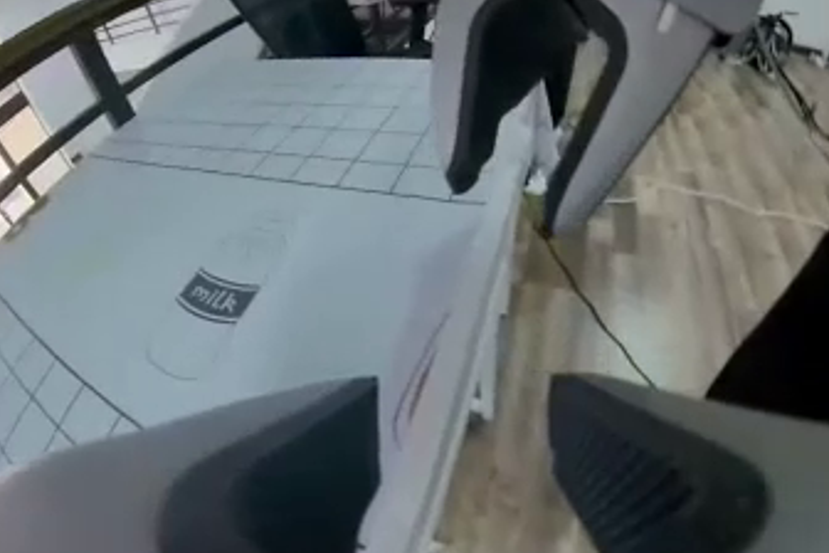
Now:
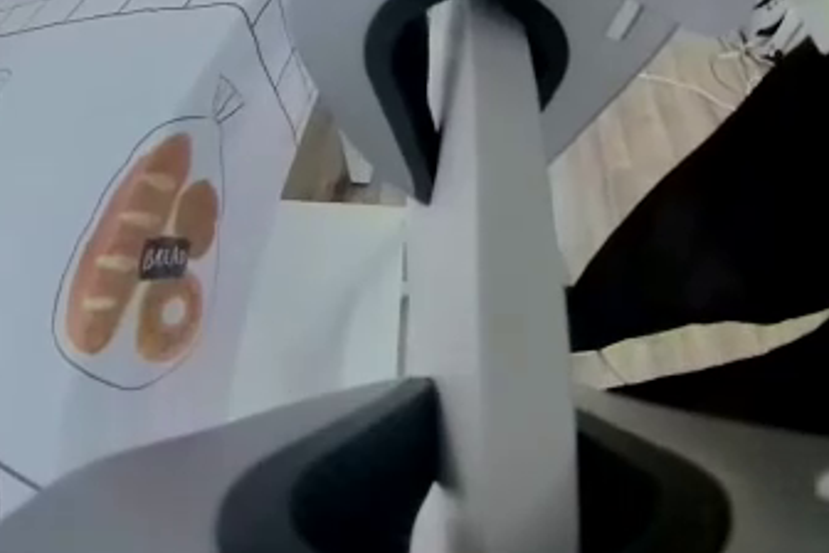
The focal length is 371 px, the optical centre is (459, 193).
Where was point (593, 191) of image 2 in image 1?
[718, 333]
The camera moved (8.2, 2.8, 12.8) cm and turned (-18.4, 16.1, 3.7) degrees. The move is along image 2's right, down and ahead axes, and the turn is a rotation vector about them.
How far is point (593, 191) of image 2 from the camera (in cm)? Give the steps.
Same point in image 1: (718, 333)
Lens distortion: too large to triangulate
Depth ≈ 108.1 cm
